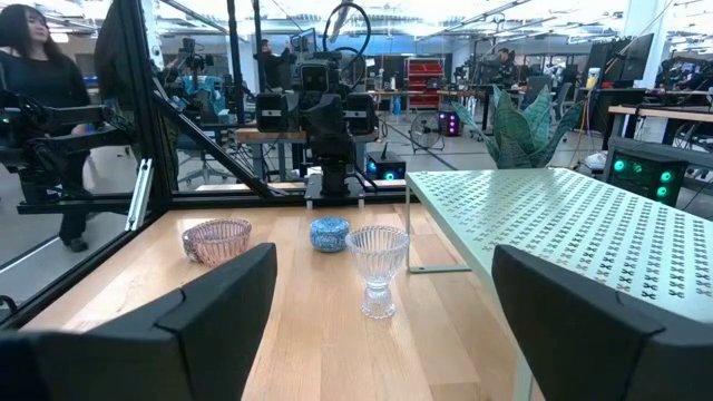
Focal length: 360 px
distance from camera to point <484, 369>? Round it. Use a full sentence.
Seen from the camera, point <484, 369> lies at a depth of 32 centimetres.
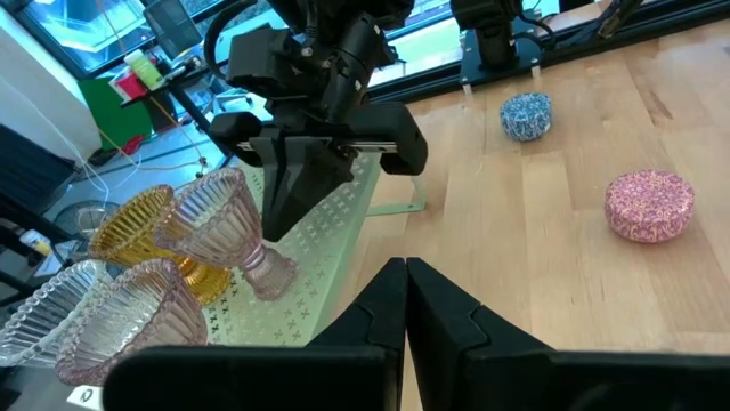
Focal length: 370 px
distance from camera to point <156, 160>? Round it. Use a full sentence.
Seen from the camera, point <156, 160> lies at a depth of 356 centimetres.
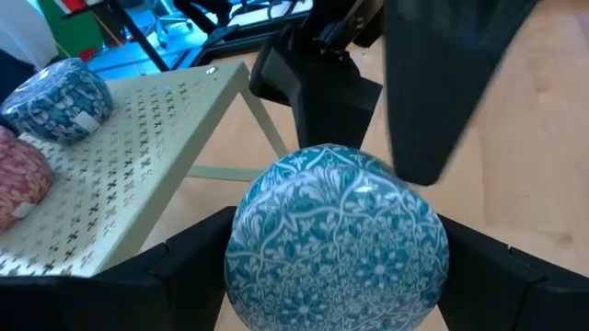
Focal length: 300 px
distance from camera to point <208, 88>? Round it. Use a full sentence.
Seen from the camera, point <208, 88> lies at a depth of 20 centimetres.
